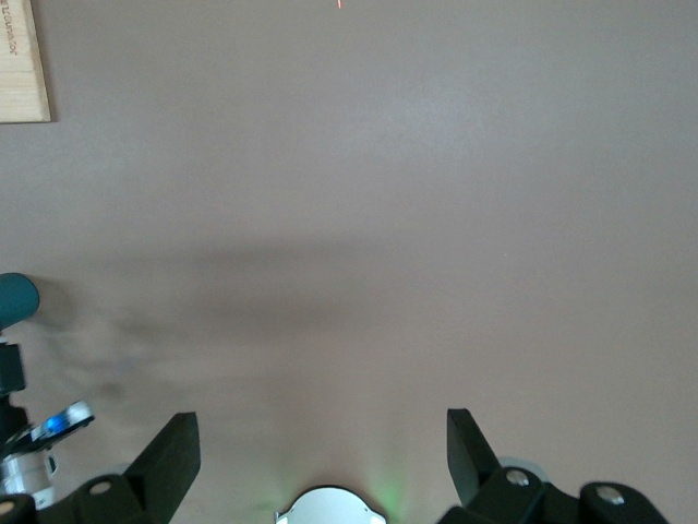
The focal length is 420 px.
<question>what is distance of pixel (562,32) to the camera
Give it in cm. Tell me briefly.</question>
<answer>Pixel (562,32) is at a depth of 54.7 cm.</answer>
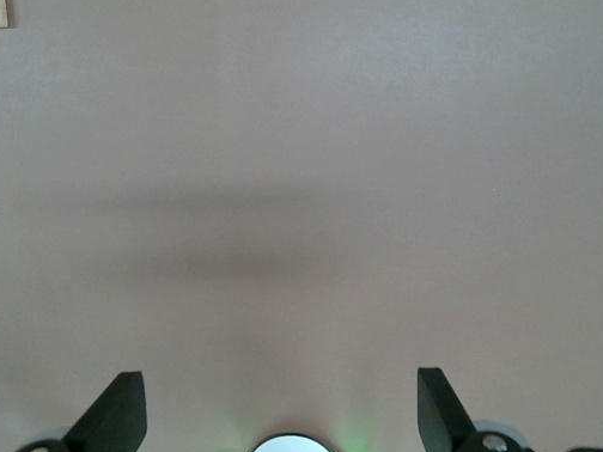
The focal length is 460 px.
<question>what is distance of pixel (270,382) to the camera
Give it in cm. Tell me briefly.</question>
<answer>Pixel (270,382) is at a depth of 71.1 cm.</answer>
